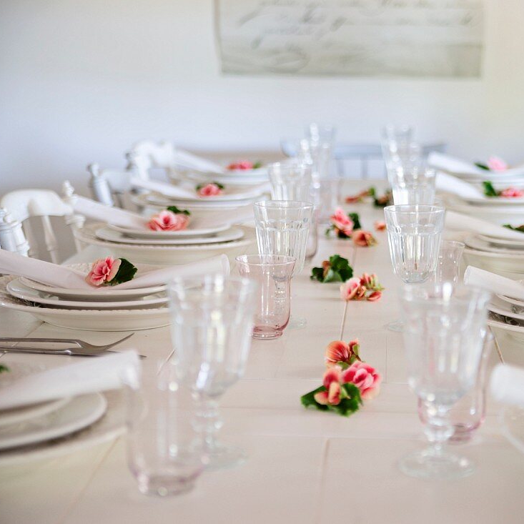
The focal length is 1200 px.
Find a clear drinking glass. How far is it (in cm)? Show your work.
Pixel: (442, 367)
Endpoints: (435, 477), (447, 283)
Span in pixels = sqrt((447 - 435)**2 + (477 - 283)**2) = 194 px
Actual span ~ 19.5 cm
Distance = focal length * actual span / span in pixels = 1200 * 19.5 / 194 = 120.6 cm
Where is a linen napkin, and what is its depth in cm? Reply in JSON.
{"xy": [78, 279], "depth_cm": 163.9}
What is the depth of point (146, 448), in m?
1.144
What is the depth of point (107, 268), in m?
1.637
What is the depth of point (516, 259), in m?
1.910
